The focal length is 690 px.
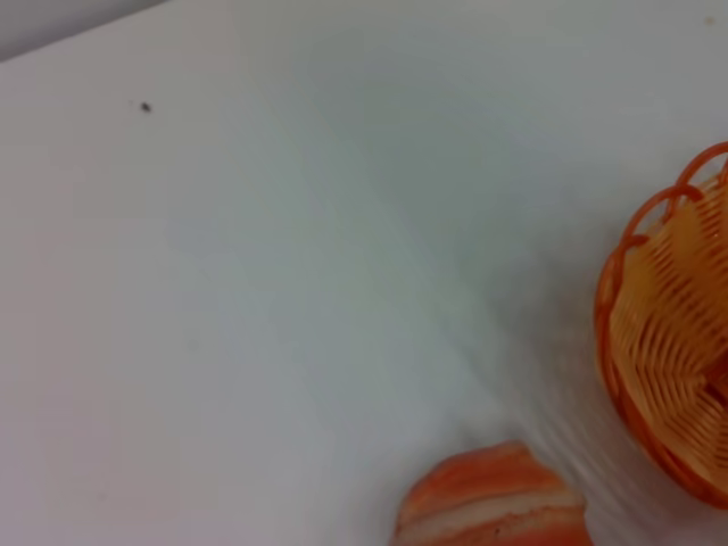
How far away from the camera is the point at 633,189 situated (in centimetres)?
30.1

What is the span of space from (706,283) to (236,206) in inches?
7.31

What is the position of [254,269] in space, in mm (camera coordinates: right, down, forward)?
(-39, -3, 267)

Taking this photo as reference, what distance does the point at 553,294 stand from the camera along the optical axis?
27.2 centimetres

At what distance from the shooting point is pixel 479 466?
203 mm

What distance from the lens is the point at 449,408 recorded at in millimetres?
246

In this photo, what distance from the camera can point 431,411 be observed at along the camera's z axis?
245 millimetres

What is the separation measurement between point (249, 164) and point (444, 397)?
0.415 feet

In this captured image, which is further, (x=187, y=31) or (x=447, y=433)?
(x=187, y=31)

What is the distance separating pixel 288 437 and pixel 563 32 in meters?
0.24

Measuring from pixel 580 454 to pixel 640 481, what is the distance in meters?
0.02

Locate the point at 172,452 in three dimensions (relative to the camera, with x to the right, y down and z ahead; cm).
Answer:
(-6.1, 5.8, 23.0)

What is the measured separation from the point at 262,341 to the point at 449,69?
16.4 centimetres

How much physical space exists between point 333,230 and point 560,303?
0.09 m

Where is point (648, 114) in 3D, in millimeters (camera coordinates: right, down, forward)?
(135, -75, 324)

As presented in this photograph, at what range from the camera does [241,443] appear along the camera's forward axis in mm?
234

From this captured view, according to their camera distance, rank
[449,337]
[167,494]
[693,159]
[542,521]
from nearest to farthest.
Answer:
[542,521]
[167,494]
[449,337]
[693,159]

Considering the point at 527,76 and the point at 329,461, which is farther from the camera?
the point at 527,76

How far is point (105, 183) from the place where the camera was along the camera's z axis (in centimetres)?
28.1

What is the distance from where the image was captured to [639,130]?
319 millimetres

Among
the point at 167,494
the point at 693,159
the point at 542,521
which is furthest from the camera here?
the point at 693,159

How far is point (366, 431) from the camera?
0.786ft

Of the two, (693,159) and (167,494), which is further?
(693,159)
